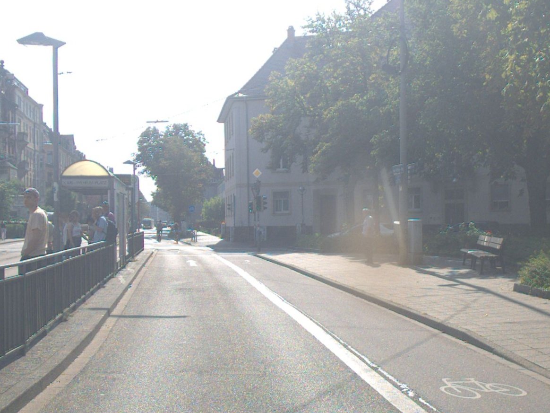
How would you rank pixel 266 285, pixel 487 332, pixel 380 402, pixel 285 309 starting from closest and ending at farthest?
pixel 380 402, pixel 487 332, pixel 285 309, pixel 266 285

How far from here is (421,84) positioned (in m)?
28.9

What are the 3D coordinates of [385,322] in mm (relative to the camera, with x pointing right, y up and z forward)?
(1715, -1713, 11753)

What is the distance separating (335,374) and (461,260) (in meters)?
16.4

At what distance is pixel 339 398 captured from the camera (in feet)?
22.3

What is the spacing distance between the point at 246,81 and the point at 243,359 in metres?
50.9

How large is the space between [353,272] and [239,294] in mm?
5936

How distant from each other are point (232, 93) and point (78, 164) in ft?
123

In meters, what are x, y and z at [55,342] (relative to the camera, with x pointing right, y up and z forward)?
(-2.57, -1.52, 8.94)

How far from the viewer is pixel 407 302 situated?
45.0ft

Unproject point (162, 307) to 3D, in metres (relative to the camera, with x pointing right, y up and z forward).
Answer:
(-2.01, -1.72, 13.62)

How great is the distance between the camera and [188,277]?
20.9 meters

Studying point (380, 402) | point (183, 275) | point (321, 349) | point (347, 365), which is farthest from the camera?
point (183, 275)

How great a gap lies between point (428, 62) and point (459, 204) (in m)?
26.7

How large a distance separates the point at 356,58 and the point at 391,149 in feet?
34.0

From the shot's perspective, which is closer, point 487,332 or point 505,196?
point 487,332

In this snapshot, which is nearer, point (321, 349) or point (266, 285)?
point (321, 349)

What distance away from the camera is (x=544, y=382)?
7.58 metres

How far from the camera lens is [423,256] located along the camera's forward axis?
1044 inches

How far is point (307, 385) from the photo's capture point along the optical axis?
7.41 m

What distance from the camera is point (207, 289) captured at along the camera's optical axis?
1718 centimetres

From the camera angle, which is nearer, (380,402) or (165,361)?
(380,402)

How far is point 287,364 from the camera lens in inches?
331
